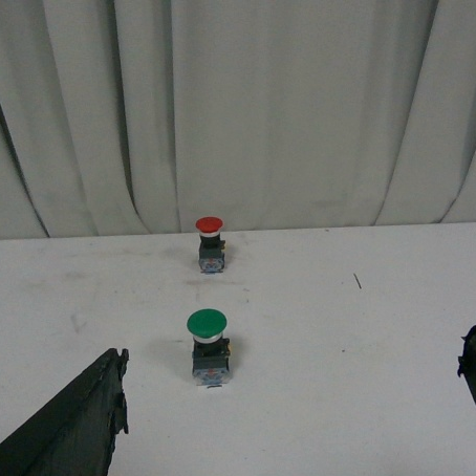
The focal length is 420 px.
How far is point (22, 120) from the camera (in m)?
0.584
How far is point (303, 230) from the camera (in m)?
0.718
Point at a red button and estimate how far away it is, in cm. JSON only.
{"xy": [208, 224], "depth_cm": 58.5}
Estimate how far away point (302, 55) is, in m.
0.545
